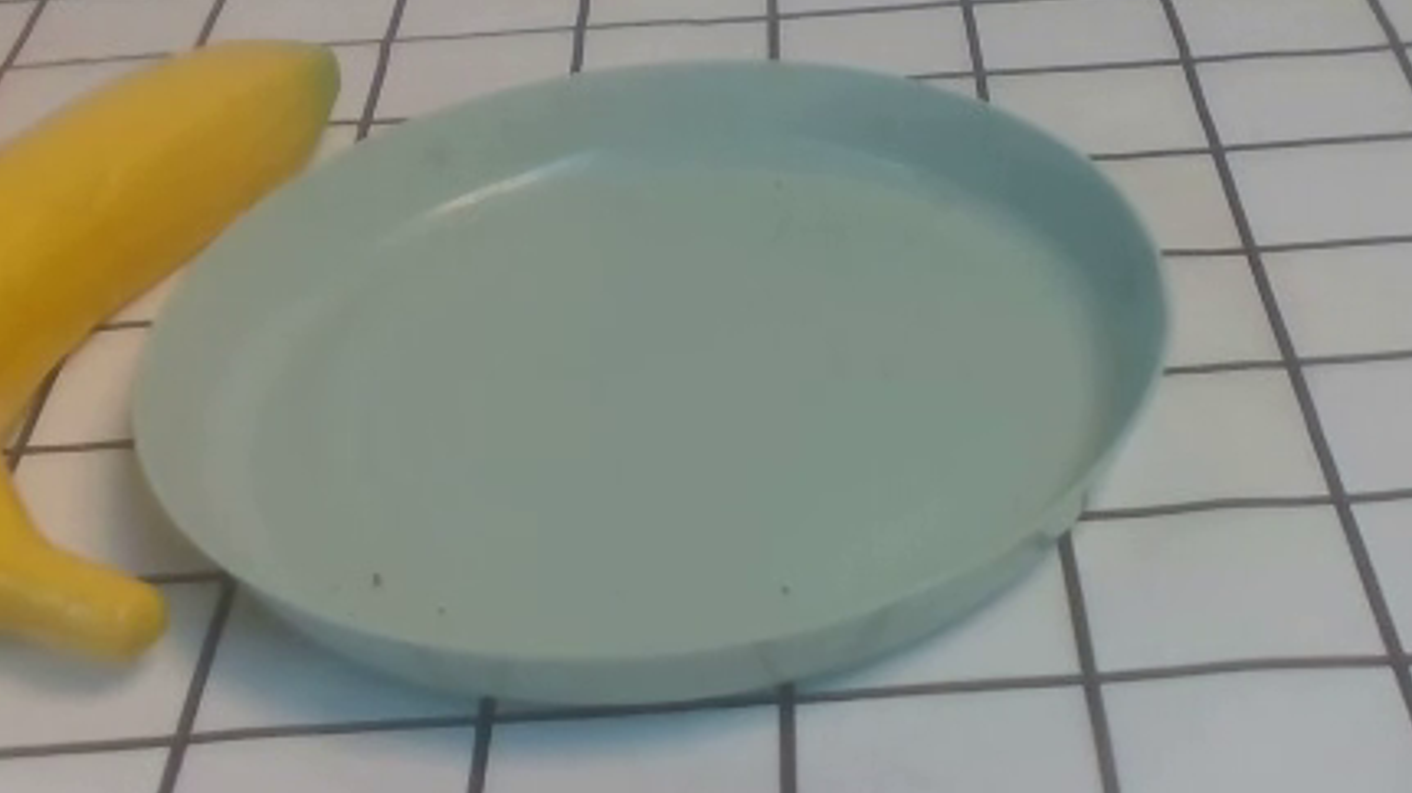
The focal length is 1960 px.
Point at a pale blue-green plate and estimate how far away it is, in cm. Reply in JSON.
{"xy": [643, 381], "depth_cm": 37.2}
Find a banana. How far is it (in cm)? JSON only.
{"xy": [47, 234], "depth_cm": 36.6}
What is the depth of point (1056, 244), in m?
0.393
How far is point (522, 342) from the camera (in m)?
0.382
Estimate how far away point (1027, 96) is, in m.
0.455
